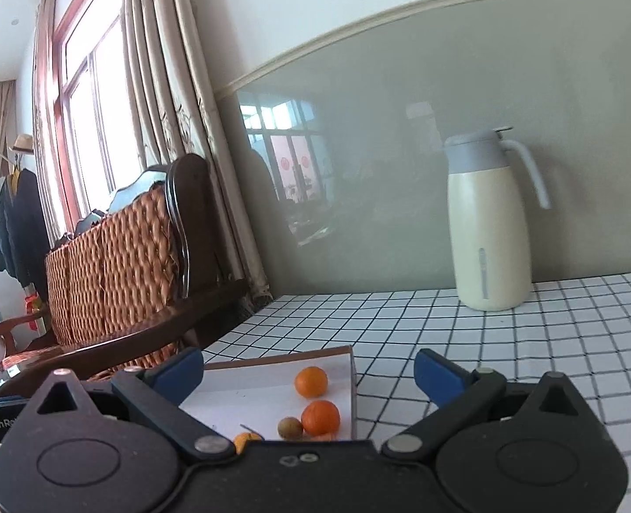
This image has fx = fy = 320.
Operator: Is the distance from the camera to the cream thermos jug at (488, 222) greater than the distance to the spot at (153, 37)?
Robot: No.
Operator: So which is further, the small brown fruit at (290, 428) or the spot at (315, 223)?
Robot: spot at (315, 223)
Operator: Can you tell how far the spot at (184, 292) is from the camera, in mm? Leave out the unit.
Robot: 720
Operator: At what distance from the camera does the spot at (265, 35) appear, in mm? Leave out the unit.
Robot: 688
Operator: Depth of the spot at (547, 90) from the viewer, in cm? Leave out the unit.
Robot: 42.0
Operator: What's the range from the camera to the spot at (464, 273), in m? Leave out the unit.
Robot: 0.480
